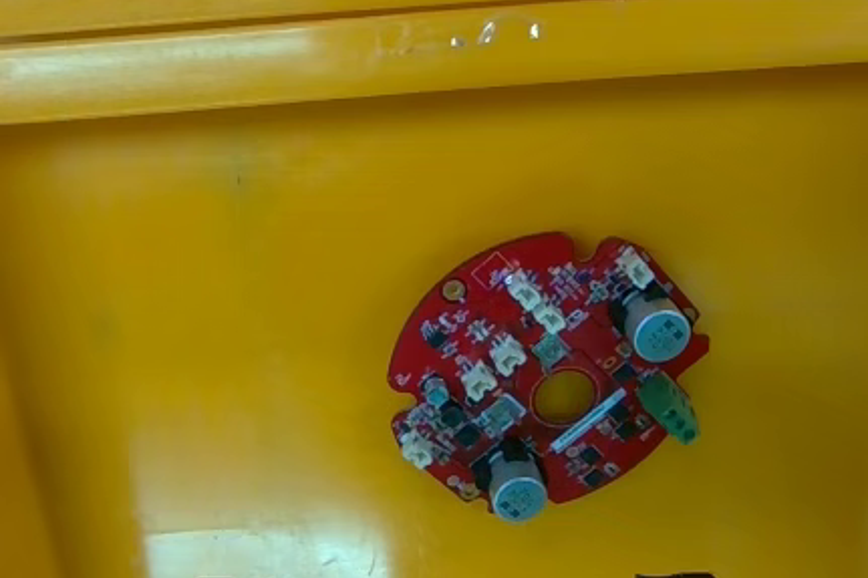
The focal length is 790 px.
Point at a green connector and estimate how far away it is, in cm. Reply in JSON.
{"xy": [659, 397], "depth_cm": 23.1}
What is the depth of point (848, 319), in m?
0.24
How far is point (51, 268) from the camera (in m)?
0.23
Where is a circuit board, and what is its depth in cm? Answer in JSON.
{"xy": [474, 361], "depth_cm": 22.6}
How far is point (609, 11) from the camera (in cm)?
15.1
